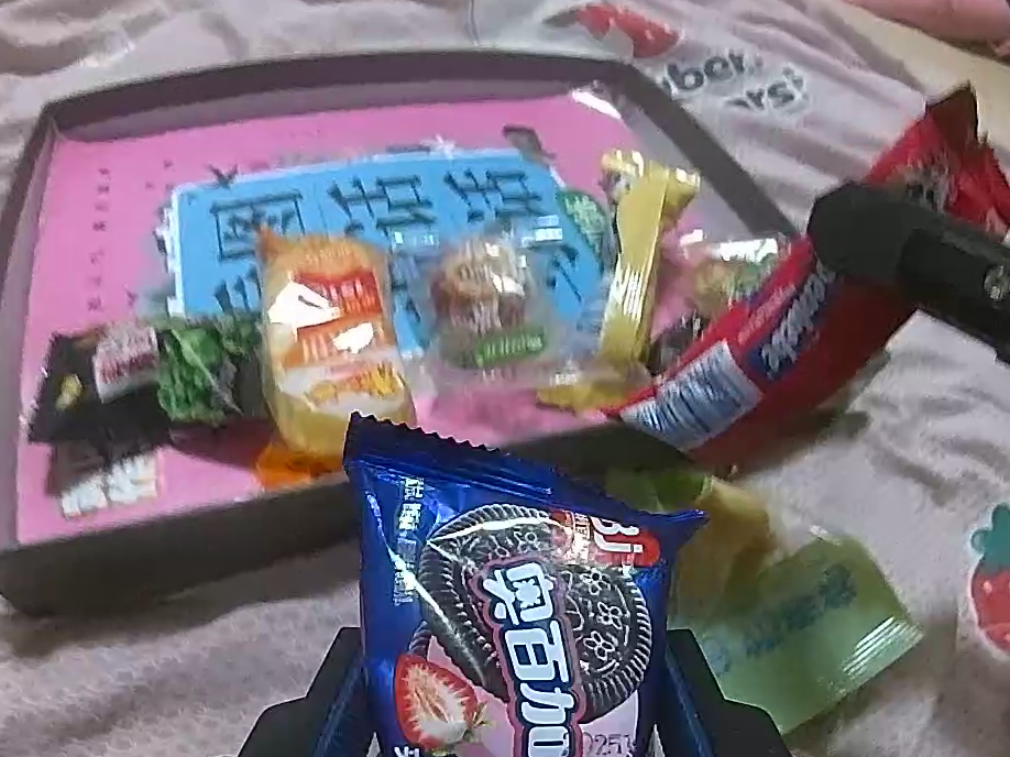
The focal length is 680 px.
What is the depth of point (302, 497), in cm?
15.0
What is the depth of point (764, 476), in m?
0.220
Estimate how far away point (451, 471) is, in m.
0.115
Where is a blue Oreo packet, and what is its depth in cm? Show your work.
Location: (514, 593)
Opposite edges: (363, 632), (664, 647)
Span in the image = √((664 − 363)² + (647 − 632)²) = 301 px
True span ≈ 4.9 cm
Depth = focal length × true span / span in the image = 680 × 4.9 / 301 = 11.1 cm
